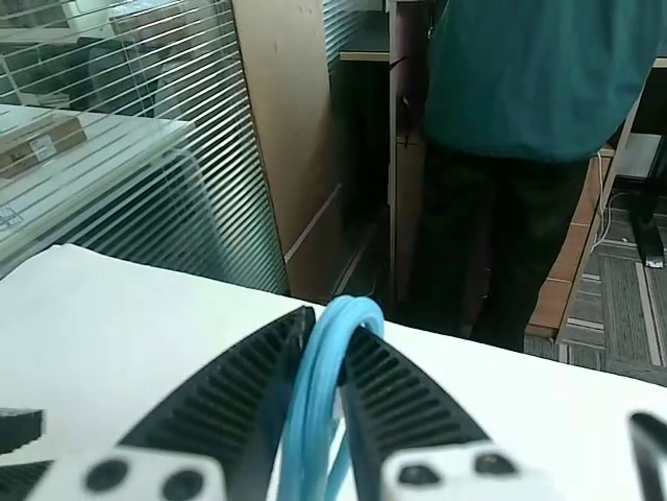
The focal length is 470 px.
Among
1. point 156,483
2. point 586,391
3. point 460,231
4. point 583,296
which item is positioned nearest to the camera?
point 156,483

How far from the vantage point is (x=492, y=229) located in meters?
1.250

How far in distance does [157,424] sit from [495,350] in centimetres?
48.3

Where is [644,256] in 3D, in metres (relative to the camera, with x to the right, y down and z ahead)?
(1.216, 0.021, 1.904)

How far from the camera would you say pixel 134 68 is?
925 mm

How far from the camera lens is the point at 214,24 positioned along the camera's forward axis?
3.578ft

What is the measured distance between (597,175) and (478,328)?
1.815 feet

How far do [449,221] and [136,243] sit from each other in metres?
0.748

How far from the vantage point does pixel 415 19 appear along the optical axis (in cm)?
110.2

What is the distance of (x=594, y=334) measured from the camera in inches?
63.61

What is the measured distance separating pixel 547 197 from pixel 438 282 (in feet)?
1.292

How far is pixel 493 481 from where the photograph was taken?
72 mm

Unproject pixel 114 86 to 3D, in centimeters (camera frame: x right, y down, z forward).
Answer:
(-43.3, -31.1, 89.1)

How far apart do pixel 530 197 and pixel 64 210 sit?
3.179ft

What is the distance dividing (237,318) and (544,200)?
2.676ft

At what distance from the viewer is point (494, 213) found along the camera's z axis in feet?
3.961

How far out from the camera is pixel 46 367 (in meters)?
0.536

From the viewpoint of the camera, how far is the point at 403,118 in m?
1.269

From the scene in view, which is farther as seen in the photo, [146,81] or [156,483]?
[146,81]

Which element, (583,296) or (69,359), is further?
(583,296)

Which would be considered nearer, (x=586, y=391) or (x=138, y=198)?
(x=586, y=391)

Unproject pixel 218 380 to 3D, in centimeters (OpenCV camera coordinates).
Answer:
(-2.7, 2.8, 10.1)

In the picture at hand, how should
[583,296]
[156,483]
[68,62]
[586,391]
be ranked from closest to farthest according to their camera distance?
1. [156,483]
2. [586,391]
3. [68,62]
4. [583,296]
